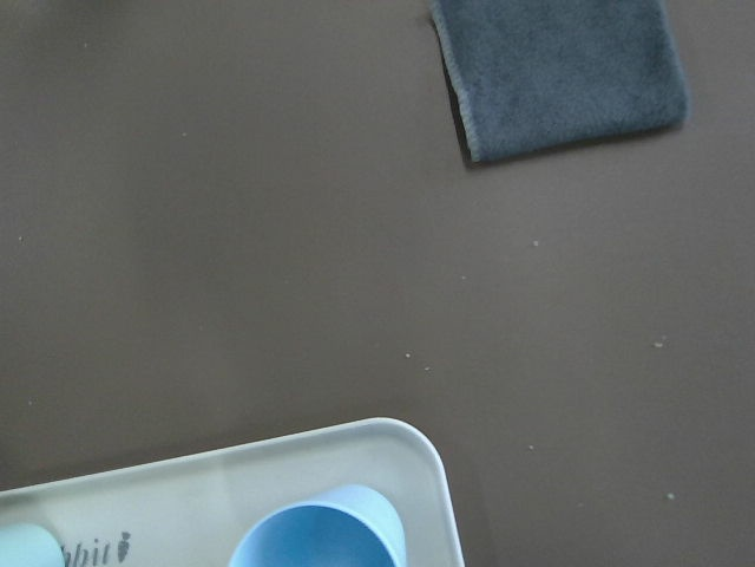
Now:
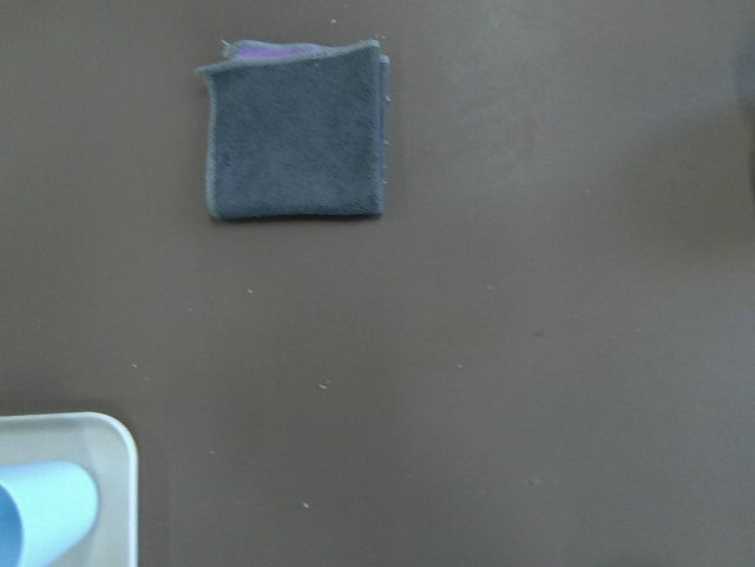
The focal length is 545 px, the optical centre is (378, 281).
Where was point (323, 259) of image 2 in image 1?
[622, 188]
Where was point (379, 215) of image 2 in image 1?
[682, 124]
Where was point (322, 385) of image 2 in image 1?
[658, 342]
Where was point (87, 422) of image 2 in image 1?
[368, 431]
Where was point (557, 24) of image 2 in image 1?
out of view
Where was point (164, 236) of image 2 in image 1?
[411, 196]
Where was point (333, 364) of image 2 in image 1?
[665, 314]
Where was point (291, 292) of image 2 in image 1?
[590, 235]
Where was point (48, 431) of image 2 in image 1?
[317, 451]
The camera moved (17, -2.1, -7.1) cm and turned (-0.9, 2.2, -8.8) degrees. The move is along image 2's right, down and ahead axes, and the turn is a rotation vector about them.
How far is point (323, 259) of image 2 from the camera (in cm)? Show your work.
Same point in image 1: (622, 188)
Lens distortion: small
Corrected for the turn = (622, 188) rotated by (0.9, -2.2, 8.8) degrees = (610, 217)
Shift in x = 610 − 323 = 287 px
Pixels from centre = 610 − 378 = 232 px
Depth = (focal length × move right − pixels from centre × move ahead) ÷ shift = (545 × 17 − 232 × (-7.1)) ÷ 287 = (9265 − (-1647.2)) ÷ 287 = 10912.2 ÷ 287 = 38.0 cm
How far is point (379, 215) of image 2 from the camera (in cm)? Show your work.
Same point in image 1: (682, 124)
Lens distortion: small
Corrected for the turn = (682, 124) rotated by (0.9, -2.2, 8.8) degrees = (677, 164)
Shift in x = 677 − 379 = 298 px
Pixels from centre = 677 − 378 = 299 px
Depth = (focal length × move right − pixels from centre × move ahead) ÷ shift = (545 × 17 − 299 × (-7.1)) ÷ 298 = (9265 − (-2122.9)) ÷ 298 = 11387.9 ÷ 298 = 38.2 cm
